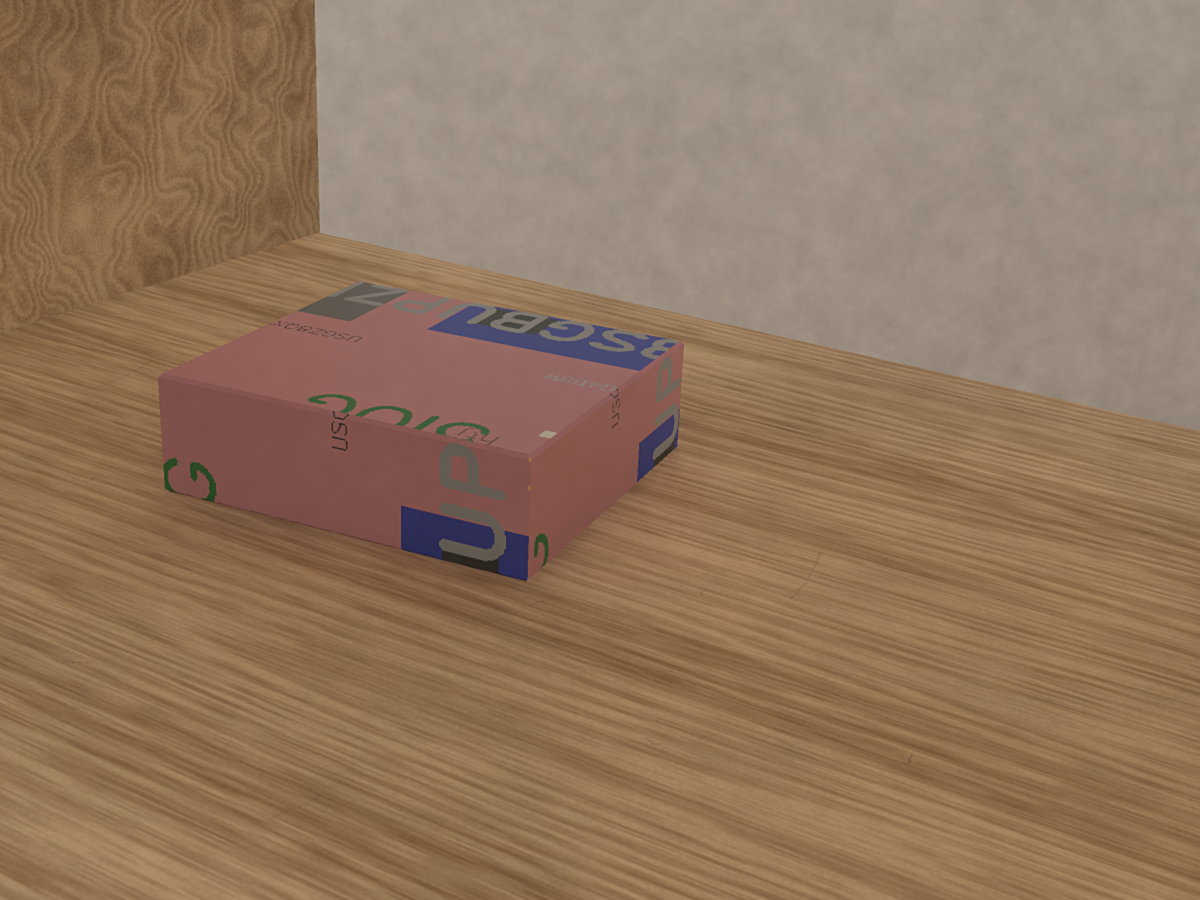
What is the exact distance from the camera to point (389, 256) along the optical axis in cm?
52.7

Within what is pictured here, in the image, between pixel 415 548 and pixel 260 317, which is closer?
pixel 415 548

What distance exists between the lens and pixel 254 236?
523 millimetres

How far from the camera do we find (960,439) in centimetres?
40.5

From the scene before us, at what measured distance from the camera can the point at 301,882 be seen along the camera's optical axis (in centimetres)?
23.7

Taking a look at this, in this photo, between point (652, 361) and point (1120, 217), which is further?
point (1120, 217)

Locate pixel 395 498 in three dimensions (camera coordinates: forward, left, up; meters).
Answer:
(0.331, 0.041, -0.010)

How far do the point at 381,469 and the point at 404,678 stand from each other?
5.5cm

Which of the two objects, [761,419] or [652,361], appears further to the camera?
[761,419]

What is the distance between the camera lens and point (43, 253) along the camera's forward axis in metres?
0.451

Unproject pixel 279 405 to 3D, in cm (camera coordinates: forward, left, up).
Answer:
(33.6, 6.5, 0.9)

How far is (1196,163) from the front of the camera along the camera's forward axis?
3.020 meters

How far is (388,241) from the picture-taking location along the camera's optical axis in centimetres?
311.5

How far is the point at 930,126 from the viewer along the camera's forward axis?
300.6 cm

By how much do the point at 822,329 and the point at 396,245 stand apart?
0.820 metres

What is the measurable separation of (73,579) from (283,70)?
24.4 cm

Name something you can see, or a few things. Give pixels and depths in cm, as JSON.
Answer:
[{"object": "box", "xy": [424, 424], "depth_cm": 32.7}]

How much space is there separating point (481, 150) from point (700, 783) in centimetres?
285.4
